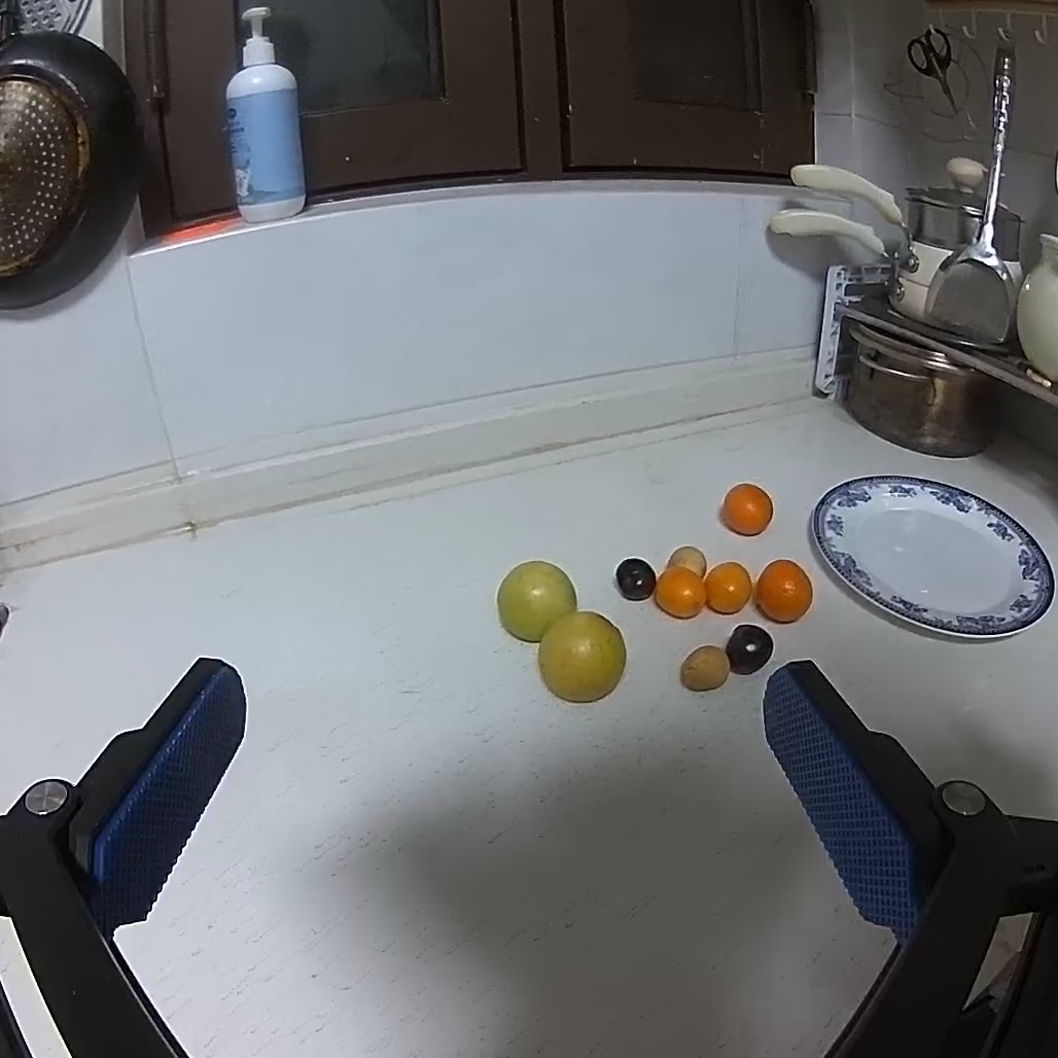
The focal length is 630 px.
Q1. Pulling the orange near (782, 587) to centre it in the picture: is the leading edge its left or right side?
A1. Left.

Q2. In standard pixel coordinates, does the yellow-green fruit near (583, 647) have a larger x-coordinate than the orange near (782, 587)?
A2. No.

